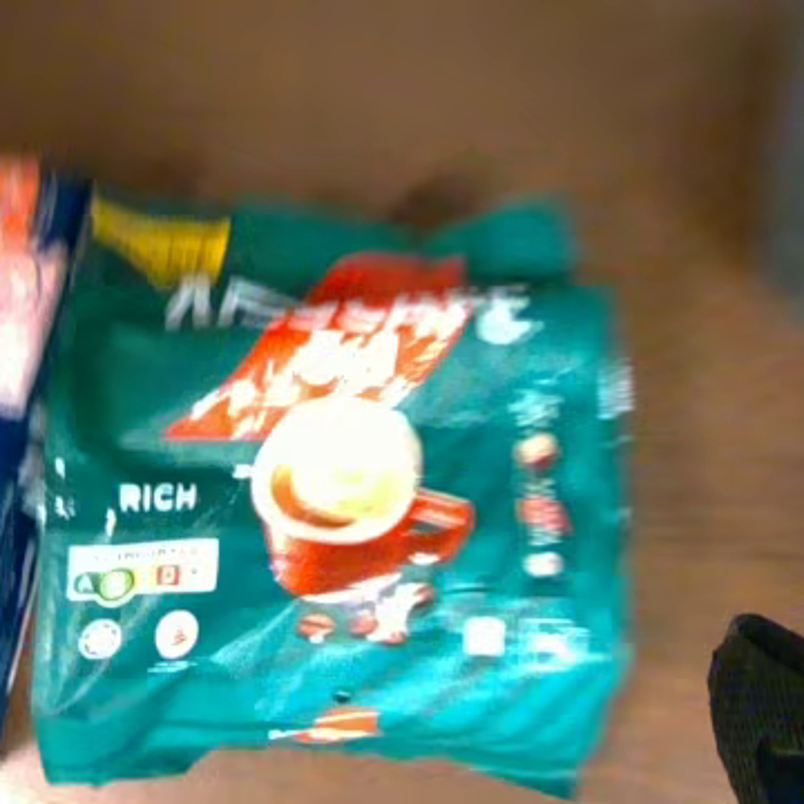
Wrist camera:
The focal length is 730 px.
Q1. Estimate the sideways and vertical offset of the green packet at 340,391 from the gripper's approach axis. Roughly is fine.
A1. 0.01 m left, 0.03 m down

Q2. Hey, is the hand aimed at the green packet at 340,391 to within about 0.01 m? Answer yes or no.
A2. no

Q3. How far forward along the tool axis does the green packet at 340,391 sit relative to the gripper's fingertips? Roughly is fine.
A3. 0.16 m

